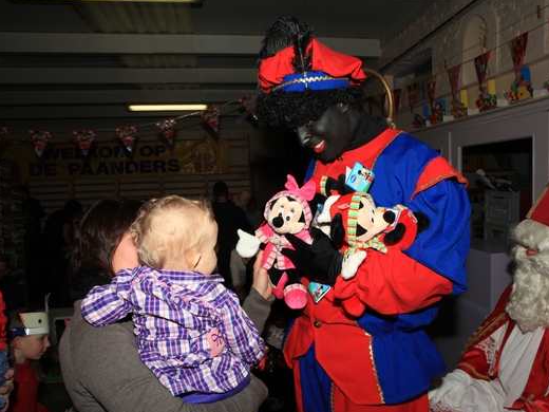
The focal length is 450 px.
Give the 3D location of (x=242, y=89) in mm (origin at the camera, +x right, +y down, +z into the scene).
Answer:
(-587, -2128, 8158)

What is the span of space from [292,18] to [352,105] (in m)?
0.35

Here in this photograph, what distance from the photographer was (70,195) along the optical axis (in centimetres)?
1118

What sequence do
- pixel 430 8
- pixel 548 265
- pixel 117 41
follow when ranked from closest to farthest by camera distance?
1. pixel 548 265
2. pixel 430 8
3. pixel 117 41

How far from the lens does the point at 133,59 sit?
6.38 meters

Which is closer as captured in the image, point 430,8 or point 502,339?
point 502,339

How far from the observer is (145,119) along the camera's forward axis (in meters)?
10.4

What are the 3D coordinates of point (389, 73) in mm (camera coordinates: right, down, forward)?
(1523, -1760, 5920)

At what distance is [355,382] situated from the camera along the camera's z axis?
1.40 meters

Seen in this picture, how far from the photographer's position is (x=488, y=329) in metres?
2.30

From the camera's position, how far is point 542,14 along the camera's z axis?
121 inches

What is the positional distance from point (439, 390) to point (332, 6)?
165 inches

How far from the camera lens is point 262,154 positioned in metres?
11.2

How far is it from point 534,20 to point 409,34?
2.24 m

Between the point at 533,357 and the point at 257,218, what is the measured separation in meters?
6.37

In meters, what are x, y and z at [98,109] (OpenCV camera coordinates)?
(-3.60, -1.98, 9.20)

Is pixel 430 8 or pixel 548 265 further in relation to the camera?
pixel 430 8

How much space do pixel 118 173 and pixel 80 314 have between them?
10303 mm

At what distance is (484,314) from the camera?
316 cm

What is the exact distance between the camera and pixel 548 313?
6.48 feet

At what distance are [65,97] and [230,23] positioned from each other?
4.19 meters

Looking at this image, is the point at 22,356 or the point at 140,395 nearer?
the point at 140,395

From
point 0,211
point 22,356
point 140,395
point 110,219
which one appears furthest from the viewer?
point 0,211
